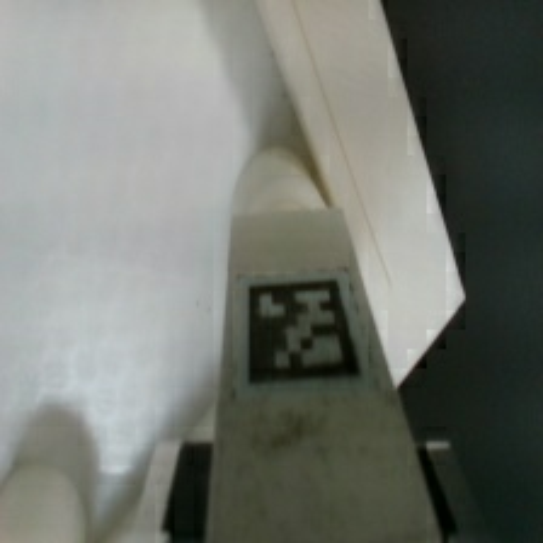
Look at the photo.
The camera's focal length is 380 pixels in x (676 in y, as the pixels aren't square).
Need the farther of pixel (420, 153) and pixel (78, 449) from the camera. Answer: pixel (78, 449)
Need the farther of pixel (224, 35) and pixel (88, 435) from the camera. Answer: pixel (88, 435)
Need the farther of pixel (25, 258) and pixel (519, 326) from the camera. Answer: pixel (519, 326)
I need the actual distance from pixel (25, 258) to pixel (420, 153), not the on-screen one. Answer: about 131 mm
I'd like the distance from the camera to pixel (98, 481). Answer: about 150 mm
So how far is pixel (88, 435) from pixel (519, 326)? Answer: about 182 mm
